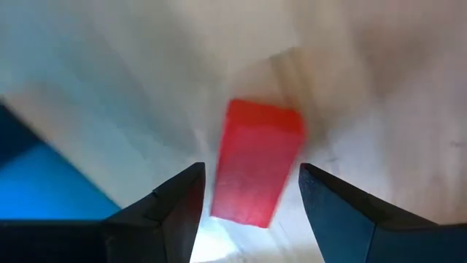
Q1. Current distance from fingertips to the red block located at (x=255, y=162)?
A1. 0.018 m

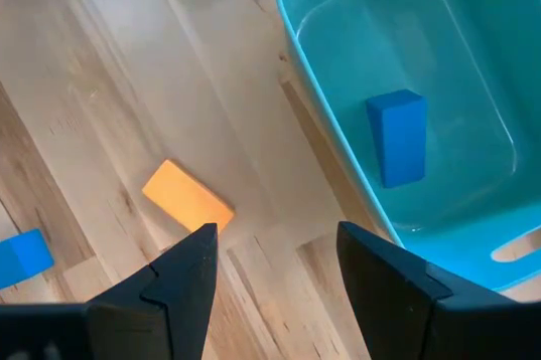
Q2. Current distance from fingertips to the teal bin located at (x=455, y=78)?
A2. 0.207 m

